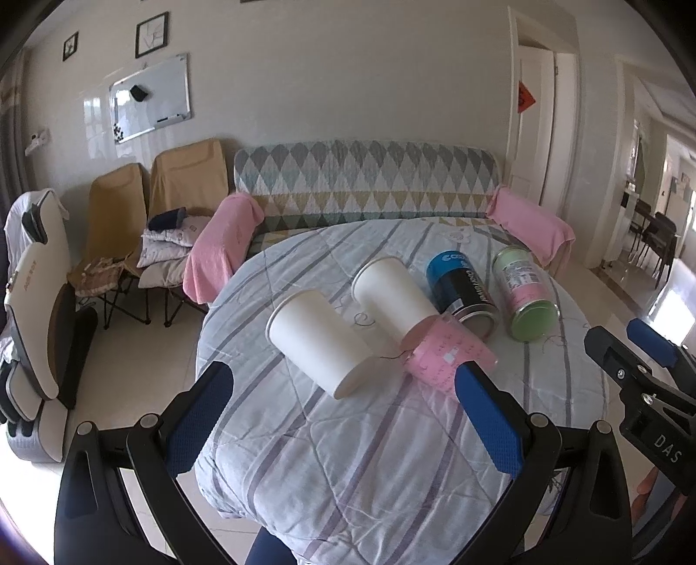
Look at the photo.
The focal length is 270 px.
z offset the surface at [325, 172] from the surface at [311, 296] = 3.4 feet
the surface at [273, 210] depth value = 4.3 feet
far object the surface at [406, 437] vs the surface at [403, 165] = the surface at [403, 165]
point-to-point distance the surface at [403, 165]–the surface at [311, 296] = 4.3 feet
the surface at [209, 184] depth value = 4.1 feet
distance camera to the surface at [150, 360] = 3.7 feet
